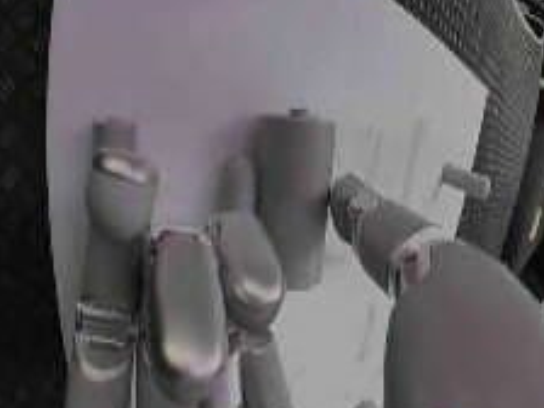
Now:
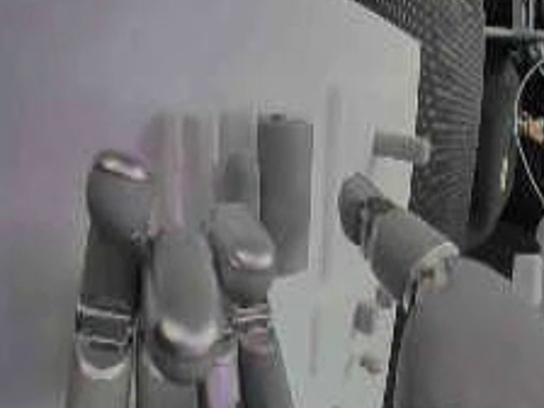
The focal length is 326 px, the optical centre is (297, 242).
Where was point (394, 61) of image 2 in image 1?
[461, 99]
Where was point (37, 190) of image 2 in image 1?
[190, 140]
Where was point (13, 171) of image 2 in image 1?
[174, 117]
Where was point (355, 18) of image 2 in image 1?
[440, 57]
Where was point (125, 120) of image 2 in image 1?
[267, 101]
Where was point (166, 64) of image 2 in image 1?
[304, 64]
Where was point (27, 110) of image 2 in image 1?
[195, 69]
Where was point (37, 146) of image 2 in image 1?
[197, 103]
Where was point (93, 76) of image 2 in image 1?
[250, 58]
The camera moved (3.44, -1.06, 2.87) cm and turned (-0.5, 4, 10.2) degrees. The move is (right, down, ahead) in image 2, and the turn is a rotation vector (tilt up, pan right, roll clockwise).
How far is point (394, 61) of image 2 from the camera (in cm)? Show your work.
Match in image 1: (461, 99)
Lens distortion: too large to triangulate
Depth by eye: about 26.6 cm
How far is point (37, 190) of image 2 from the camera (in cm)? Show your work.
Match in image 1: (190, 140)
Lens distortion: too large to triangulate
Depth by eye: about 9.3 cm
